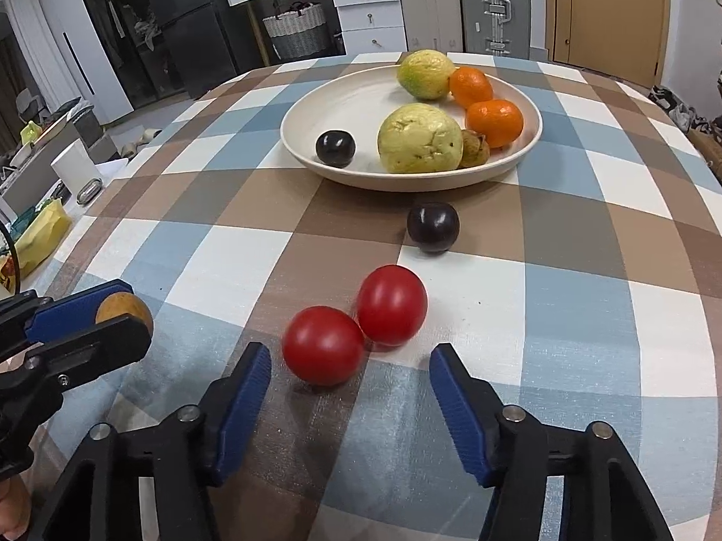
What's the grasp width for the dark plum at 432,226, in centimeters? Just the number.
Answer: 2.6
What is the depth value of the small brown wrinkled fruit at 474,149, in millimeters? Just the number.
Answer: 172
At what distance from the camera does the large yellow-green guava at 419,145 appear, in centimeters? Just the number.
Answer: 15.3
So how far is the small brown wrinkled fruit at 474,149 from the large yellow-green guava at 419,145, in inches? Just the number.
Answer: 1.7
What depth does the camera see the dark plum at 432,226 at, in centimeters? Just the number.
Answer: 14.8
